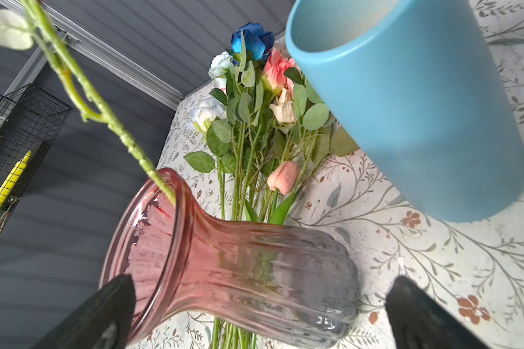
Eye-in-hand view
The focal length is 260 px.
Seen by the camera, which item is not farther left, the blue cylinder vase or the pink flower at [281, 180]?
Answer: The blue cylinder vase
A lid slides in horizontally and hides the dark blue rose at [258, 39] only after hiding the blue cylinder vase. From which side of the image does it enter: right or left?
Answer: Right
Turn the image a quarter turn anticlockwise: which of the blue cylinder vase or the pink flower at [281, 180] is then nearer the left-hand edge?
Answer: The blue cylinder vase
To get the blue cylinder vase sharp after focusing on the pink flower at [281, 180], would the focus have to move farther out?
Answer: No
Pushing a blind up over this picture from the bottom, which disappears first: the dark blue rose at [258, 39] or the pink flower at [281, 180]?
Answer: The pink flower
